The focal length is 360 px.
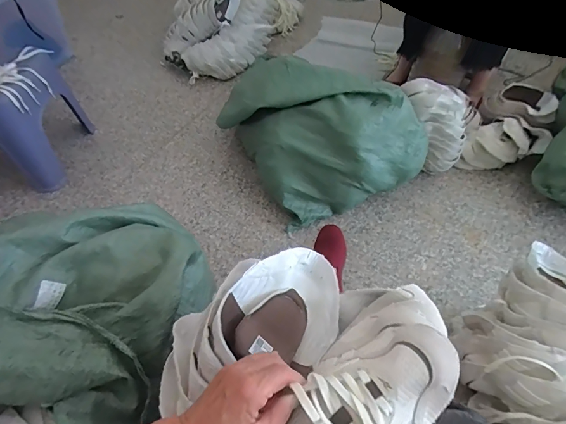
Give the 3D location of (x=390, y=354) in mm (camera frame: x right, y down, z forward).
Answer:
(109, 145, 380)

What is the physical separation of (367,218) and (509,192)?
1.594 ft

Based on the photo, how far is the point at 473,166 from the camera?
124.4 cm

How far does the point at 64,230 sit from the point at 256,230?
0.557m

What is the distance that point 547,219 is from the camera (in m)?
1.149

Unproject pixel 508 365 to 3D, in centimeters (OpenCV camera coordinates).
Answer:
(33.6, 22.9, 56.7)

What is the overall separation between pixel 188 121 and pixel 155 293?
931mm

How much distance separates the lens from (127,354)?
20.99 inches

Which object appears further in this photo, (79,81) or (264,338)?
(79,81)

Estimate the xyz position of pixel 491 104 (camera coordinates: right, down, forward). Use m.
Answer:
(0.752, -0.394, 1.336)

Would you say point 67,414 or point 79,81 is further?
point 79,81

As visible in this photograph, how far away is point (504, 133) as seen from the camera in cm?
121.1

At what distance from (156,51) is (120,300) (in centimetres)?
138.7

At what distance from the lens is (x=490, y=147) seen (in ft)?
3.972

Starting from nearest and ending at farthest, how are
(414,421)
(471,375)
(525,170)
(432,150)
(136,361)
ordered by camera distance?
(414,421), (136,361), (471,375), (432,150), (525,170)

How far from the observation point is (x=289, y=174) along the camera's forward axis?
100.7 centimetres

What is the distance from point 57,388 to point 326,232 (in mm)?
664

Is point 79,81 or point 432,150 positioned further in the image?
point 79,81

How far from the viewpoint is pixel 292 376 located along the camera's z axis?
1.164 feet

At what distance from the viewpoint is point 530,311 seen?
2.024 feet

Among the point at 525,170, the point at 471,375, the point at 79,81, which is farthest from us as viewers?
the point at 79,81

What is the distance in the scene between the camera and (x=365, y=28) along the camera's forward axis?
1.630 m

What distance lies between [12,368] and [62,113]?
1.104 m
